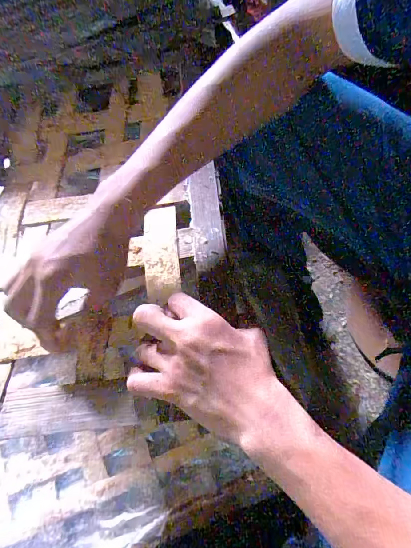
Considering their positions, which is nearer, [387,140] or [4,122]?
[387,140]

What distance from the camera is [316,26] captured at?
0.982 feet

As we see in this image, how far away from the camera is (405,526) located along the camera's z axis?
219 millimetres

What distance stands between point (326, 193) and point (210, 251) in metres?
0.156

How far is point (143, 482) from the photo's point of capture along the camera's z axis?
50.2 cm

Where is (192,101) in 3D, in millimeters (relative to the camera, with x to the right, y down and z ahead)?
(-12, -166, 334)

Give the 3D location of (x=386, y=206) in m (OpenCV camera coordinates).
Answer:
(0.200, -0.075, 0.381)

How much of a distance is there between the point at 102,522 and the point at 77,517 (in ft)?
0.124

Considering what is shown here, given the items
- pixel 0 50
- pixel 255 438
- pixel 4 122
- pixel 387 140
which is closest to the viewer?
pixel 255 438

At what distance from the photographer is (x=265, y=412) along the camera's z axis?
25.7 cm

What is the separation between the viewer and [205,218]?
393 mm

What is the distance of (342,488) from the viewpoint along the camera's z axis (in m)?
0.231

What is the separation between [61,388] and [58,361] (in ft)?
0.086

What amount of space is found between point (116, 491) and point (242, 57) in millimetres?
561

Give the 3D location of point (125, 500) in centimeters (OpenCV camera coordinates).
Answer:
(-10.9, 31.4, 49.8)

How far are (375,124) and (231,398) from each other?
29.2cm

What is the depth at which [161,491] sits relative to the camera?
1.623ft

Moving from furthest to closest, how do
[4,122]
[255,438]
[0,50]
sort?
[4,122] > [0,50] > [255,438]

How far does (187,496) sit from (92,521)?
0.446ft

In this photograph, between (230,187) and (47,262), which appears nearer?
(47,262)

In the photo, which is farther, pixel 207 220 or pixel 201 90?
pixel 207 220

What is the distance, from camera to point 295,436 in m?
0.248

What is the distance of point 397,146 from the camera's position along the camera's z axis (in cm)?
34.1
